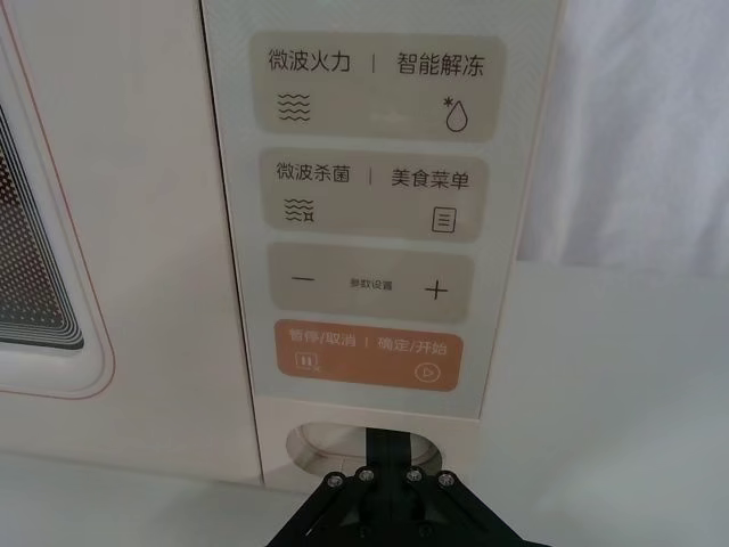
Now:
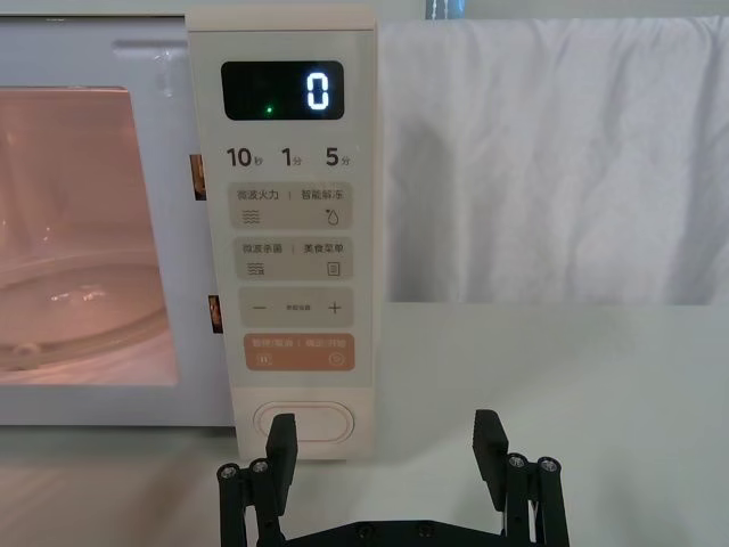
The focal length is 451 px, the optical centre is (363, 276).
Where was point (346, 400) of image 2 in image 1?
[435, 432]
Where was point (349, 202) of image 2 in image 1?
[494, 83]
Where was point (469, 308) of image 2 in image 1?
[578, 273]
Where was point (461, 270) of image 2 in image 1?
[563, 222]
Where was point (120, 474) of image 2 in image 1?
[106, 482]
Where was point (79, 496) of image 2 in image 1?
[46, 512]
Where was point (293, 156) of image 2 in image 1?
out of view
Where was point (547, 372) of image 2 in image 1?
[702, 379]
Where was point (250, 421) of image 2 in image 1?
[281, 445]
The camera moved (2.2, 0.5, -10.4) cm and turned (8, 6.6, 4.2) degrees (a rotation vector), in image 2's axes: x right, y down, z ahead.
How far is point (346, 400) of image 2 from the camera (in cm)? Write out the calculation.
Same point in image 1: (435, 432)
Lens distortion: small
Without the rotation = (435, 432) rotated by (-8, -6.6, -4.2) degrees = (399, 500)
Shift in y = 500 − 400 = 100 px
Pixels from centre = 500 − 276 = 224 px
Depth = (focal length × move down − pixels from centre × move ahead) / shift = (451 × 0.5 − 224 × (-10.4)) / 100 = (225.5 − (-2329.6)) / 100 = 2555.1 / 100 = 25.6 cm
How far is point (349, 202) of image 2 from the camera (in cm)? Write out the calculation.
Same point in image 1: (494, 83)
Lens distortion: small
Without the rotation = (494, 83) rotated by (-8, -6.6, -4.2) degrees = (423, 151)
Shift in x = 423 − 349 = 74 px
Pixels from centre = 423 − 363 = 60 px
Depth = (focal length × move right − pixels from centre × move ahead) / shift = (451 × 2.2 − 60 × (-10.4)) / 74 = (992.2 − (-624)) / 74 = 1616.2 / 74 = 21.8 cm
